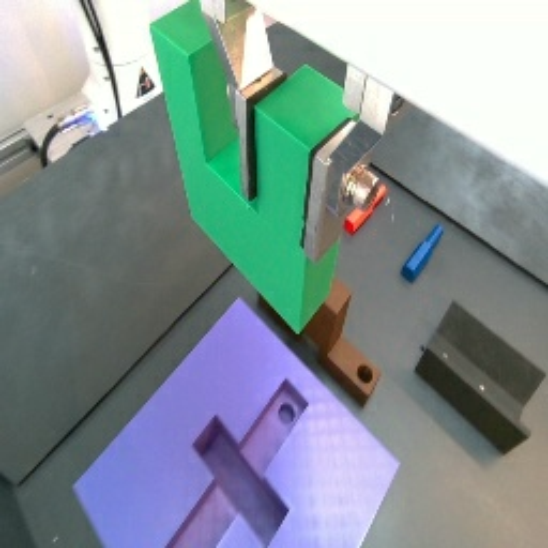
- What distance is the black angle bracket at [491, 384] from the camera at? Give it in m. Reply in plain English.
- The depth is 0.424m.
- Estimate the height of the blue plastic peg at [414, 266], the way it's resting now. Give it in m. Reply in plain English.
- I'd say 0.020m.
